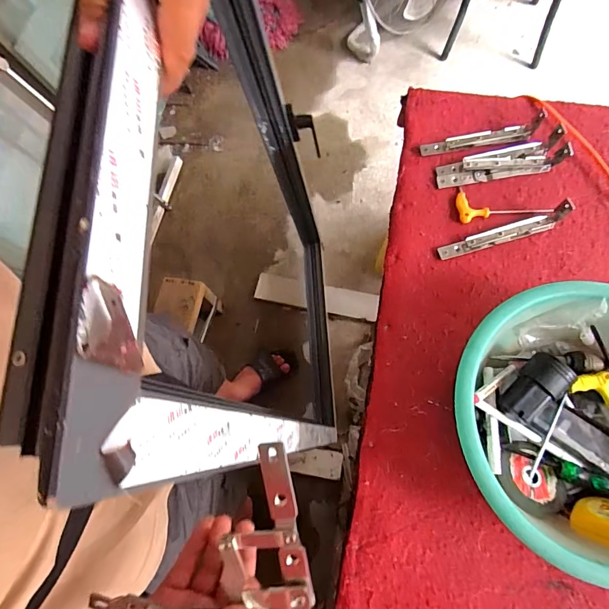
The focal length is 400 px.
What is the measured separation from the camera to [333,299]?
146.6cm

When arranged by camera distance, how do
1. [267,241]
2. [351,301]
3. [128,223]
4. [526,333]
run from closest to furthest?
[128,223] → [526,333] → [351,301] → [267,241]

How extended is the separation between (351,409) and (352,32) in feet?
5.670

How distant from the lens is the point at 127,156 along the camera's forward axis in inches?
8.53

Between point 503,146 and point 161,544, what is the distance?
0.777 m

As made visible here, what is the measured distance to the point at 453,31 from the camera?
1.743 metres

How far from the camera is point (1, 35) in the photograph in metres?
1.223

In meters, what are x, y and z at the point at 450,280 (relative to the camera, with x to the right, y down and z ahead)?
(0.224, -0.037, 0.607)

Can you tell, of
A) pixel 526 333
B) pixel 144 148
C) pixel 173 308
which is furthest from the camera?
pixel 173 308

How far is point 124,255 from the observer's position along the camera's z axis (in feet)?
0.660

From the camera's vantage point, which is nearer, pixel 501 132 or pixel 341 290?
pixel 501 132

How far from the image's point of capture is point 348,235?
1.576 meters

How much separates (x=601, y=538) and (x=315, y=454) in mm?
946

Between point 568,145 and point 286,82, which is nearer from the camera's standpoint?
point 568,145

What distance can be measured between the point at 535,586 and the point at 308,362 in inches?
38.48

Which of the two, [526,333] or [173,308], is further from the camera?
[173,308]

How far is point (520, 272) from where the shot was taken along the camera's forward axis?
24.02 inches

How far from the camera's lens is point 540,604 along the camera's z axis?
1.556 feet

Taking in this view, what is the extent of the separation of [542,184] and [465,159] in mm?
134

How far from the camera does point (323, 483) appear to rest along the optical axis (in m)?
1.304

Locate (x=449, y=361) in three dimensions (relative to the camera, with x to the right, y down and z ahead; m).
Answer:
(0.206, 0.081, 0.563)

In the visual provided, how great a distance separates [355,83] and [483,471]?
181.1 centimetres

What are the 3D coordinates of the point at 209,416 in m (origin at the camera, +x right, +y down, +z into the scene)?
(-0.068, 0.080, 0.284)
